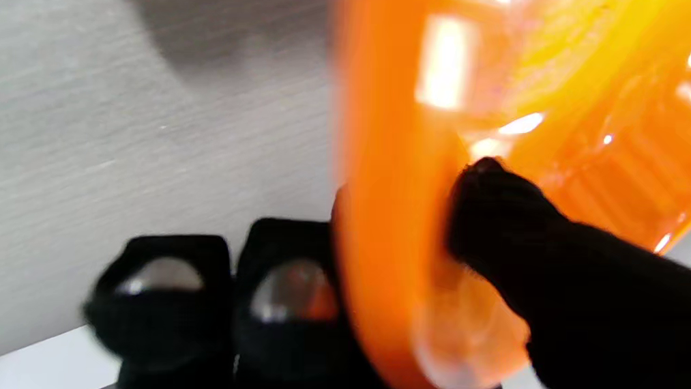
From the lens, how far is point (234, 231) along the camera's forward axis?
10.52 inches

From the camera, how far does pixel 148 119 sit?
0.12 m

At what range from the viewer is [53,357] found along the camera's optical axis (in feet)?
1.16

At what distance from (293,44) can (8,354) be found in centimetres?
45.4

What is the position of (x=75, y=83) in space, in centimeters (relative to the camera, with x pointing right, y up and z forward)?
(-7.3, 3.0, 9.9)

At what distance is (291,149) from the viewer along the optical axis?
182mm

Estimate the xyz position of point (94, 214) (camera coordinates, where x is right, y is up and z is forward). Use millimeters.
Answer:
(-117, -9, 169)

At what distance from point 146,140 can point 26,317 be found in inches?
9.76

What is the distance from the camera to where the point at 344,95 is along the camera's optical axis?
155 mm

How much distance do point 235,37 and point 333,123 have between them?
0.07 m

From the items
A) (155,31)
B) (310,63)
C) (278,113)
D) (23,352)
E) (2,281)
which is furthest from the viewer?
(23,352)

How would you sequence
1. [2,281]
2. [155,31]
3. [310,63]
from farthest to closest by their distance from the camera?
[2,281] > [310,63] > [155,31]

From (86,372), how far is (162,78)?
14.50 inches

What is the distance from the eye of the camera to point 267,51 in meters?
0.12

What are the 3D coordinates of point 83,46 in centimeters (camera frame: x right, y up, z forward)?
(-6.5, 3.6, 9.0)

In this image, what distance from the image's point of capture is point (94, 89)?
10.3 centimetres

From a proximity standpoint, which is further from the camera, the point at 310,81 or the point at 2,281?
the point at 2,281

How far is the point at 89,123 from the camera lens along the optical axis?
11.4cm

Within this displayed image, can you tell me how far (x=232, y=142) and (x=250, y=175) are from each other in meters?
0.04

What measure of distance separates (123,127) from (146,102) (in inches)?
0.59

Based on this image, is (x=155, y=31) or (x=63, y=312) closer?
(x=155, y=31)

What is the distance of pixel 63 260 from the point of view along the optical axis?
0.665 feet

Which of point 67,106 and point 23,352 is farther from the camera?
point 23,352
